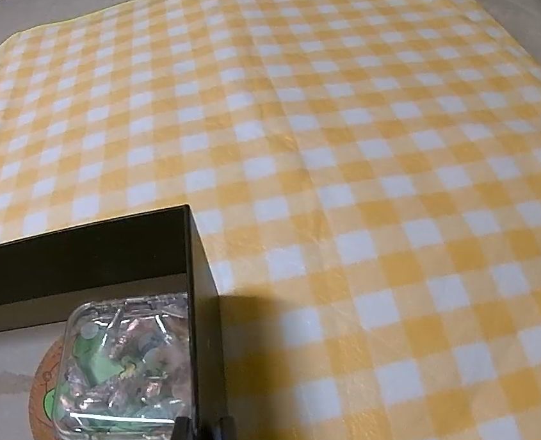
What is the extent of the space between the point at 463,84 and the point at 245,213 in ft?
0.714

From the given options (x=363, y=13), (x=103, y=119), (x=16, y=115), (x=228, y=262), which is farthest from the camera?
(x=363, y=13)

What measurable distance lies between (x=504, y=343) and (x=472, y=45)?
0.994 feet

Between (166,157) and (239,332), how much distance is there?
149mm

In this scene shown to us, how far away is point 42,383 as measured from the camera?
21.1 centimetres

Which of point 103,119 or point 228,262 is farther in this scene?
point 103,119

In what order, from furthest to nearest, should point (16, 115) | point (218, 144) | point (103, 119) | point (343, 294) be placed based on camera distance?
point (16, 115)
point (103, 119)
point (218, 144)
point (343, 294)

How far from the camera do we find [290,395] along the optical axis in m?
0.205

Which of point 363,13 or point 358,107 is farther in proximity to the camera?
point 363,13

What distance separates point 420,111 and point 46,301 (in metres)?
0.281

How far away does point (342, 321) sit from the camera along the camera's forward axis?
0.228 m

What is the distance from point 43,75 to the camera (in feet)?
1.496

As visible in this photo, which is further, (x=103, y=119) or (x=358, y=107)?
(x=103, y=119)

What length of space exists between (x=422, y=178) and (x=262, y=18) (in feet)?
0.874

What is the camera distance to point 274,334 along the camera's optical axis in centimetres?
22.7

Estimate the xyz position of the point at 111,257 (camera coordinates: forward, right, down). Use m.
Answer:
(0.214, -0.074, 0.016)

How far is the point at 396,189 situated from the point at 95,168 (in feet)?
0.685

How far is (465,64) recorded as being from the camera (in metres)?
0.378

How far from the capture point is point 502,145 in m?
0.304

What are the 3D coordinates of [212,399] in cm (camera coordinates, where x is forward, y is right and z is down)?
(14.9, -1.9, 5.9)

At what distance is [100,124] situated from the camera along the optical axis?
37.0 cm

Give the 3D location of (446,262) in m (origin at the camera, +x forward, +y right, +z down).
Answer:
(0.245, 0.095, 0.020)

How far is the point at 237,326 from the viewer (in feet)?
0.759
